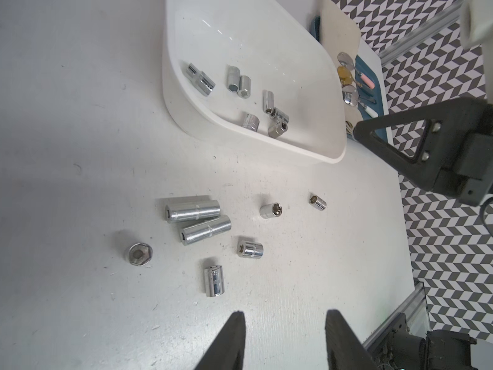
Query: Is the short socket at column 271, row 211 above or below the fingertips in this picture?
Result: In the picture, the short socket at column 271, row 211 is above the fingertips.
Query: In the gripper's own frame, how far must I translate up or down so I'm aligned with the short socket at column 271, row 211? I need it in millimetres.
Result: It's 47 mm down in the gripper's frame.
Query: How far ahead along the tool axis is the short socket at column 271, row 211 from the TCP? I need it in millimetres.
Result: It's 161 mm.
